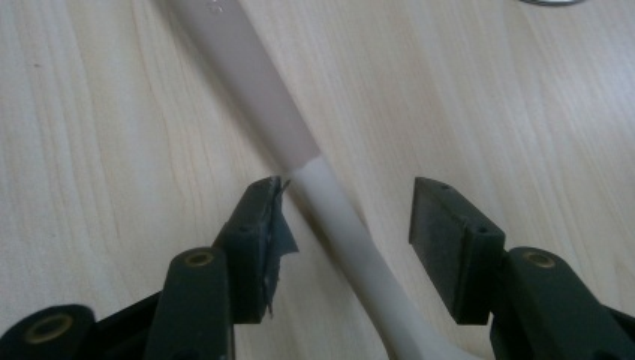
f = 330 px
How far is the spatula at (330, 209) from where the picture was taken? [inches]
about 5.0 in

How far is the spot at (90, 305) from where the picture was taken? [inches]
about 4.1 in

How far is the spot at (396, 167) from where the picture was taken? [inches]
about 5.4 in

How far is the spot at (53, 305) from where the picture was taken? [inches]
about 4.0 in

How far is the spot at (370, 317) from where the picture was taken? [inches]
about 4.9 in

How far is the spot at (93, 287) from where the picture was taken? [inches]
about 4.2 in

